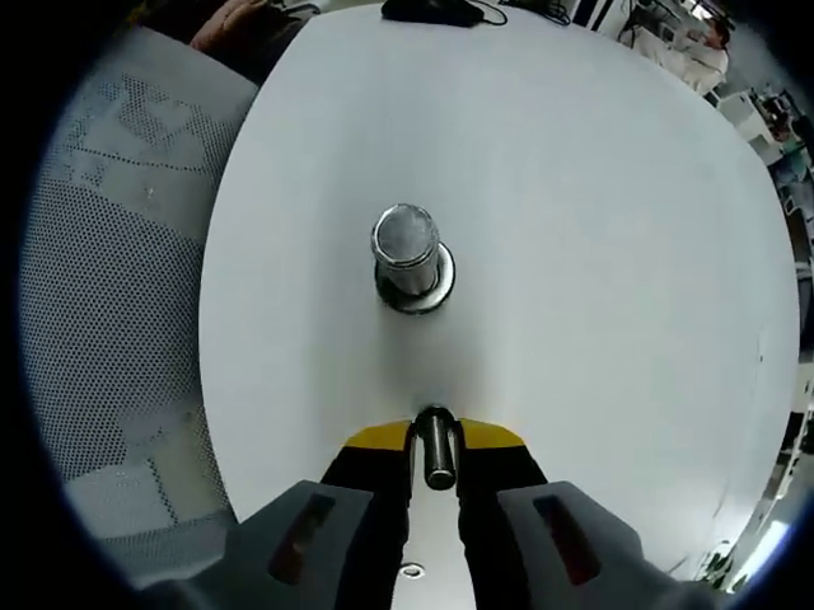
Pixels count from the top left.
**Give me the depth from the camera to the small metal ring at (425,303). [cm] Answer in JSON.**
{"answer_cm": 11.8}

